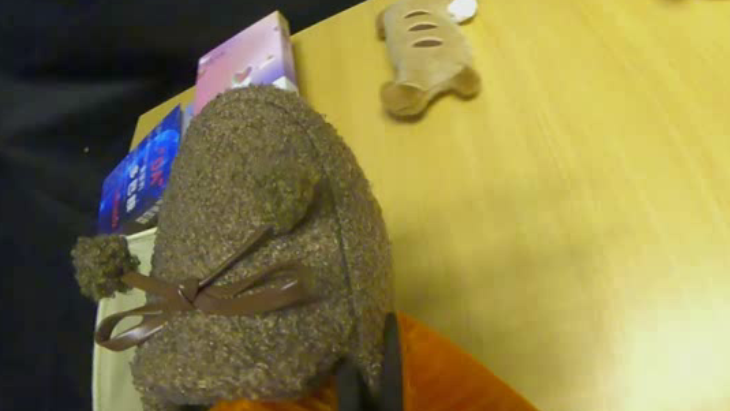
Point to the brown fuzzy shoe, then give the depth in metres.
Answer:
(262, 247), 0.127 metres

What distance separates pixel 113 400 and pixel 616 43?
884 millimetres

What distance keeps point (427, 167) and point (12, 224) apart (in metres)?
0.955

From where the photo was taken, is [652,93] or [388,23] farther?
[388,23]

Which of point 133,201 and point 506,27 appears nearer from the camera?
point 506,27

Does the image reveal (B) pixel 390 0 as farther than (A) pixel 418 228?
Yes

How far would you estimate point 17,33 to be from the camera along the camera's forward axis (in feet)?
2.063

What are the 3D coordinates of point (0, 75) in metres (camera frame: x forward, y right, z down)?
(0.711, -0.819, -0.286)

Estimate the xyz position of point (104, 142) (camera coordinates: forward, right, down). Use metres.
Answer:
(0.956, -0.639, -0.153)

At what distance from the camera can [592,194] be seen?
1.229ft

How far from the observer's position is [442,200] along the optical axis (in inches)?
17.81

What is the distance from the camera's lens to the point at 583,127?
407 millimetres

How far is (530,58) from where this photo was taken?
0.478m

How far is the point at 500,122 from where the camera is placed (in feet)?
1.509

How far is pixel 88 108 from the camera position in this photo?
85.8cm

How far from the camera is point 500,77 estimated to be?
48.7 cm

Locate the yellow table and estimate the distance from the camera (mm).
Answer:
(663,206), 332 mm

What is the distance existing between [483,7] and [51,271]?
1.090 m

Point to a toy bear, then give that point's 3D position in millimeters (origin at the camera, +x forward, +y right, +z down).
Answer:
[430,41], at (473, 75, -212)

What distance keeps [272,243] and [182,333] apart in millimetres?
40
